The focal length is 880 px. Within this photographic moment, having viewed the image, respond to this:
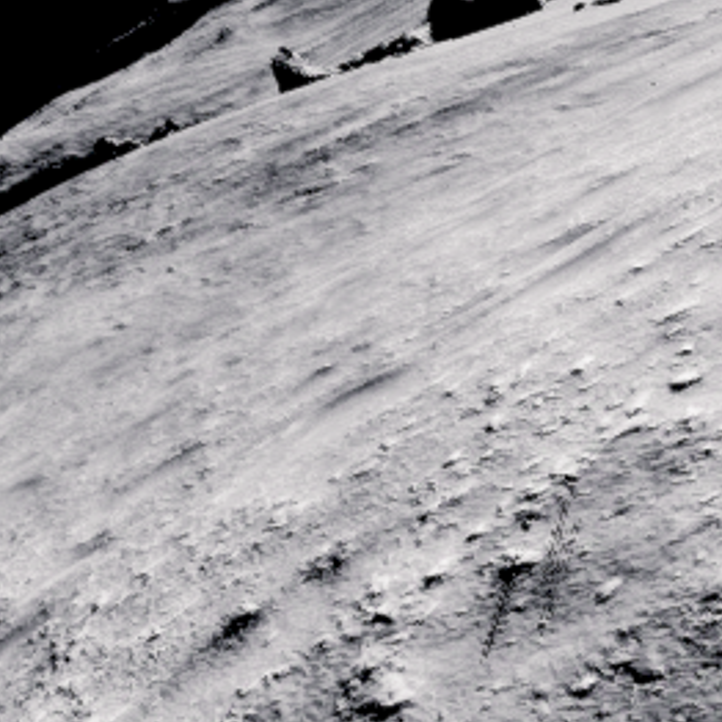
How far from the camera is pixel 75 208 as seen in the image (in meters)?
45.7

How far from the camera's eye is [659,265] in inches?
131

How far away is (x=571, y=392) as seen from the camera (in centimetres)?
275

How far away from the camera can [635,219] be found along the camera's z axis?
5.13 metres

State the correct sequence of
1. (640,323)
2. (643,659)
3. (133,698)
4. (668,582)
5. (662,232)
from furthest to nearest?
(662,232)
(133,698)
(640,323)
(668,582)
(643,659)

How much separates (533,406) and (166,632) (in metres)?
1.69

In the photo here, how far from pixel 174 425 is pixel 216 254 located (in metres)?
10.3

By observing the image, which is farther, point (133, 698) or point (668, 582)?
point (133, 698)

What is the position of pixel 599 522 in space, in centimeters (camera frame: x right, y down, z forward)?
(55, 37, 193)

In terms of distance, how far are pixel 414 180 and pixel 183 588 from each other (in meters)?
11.7

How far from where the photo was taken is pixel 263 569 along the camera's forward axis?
3374 mm

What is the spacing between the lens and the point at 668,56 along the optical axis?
1341 cm

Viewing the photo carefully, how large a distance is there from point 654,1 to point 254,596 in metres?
23.6

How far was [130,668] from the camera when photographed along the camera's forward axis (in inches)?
135

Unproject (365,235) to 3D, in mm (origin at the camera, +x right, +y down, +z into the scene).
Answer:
(172, -1725, 12897)

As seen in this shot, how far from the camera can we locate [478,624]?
1924mm

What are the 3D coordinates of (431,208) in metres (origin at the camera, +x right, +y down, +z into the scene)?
(1.04, -2.03, 12.19)

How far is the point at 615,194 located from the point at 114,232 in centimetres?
2674

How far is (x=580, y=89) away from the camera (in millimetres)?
14736

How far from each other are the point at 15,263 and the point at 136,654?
39165 millimetres

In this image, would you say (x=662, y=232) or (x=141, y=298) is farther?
(x=141, y=298)

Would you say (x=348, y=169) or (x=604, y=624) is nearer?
(x=604, y=624)

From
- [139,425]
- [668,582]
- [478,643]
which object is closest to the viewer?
[668,582]
